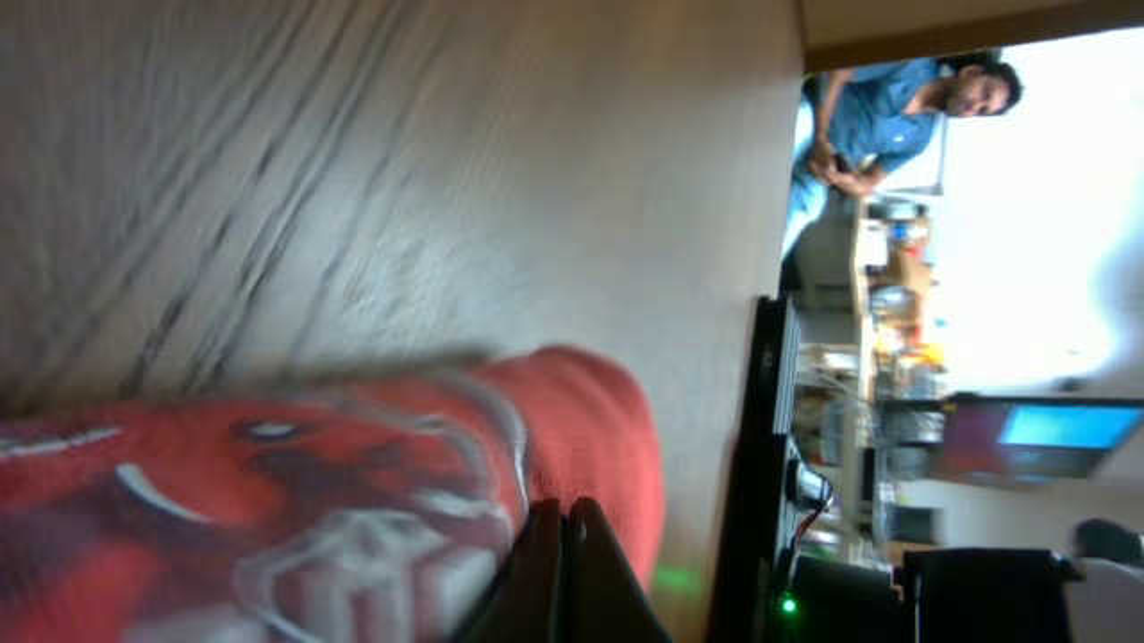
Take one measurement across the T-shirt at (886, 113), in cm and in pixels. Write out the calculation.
Physical size ≈ 33.9 cm
Endpoints: (836, 112), (938, 116)
Size in pixels = √((938 − 836)² + (116 − 112)²) = 102 px
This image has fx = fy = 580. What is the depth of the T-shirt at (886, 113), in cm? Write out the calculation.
Depth = focal length × physical size / size in pixels = 580 × 33.9 / 102 = 192.8 cm
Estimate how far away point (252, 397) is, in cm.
8.8
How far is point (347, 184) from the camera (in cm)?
10.2
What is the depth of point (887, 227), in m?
2.46
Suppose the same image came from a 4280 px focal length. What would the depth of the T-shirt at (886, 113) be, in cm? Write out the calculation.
Depth = focal length × physical size / size in pixels = 4280 × 33.9 / 102 = 1422.5 cm
